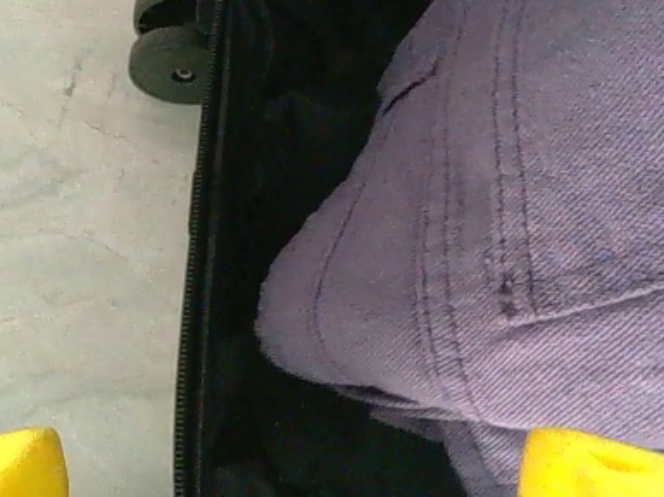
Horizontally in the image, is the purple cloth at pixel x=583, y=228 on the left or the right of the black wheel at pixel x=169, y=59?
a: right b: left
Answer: a
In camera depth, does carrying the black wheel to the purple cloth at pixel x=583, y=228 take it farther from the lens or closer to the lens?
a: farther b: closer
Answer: b
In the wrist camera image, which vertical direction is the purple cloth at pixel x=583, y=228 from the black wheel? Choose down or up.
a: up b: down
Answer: b
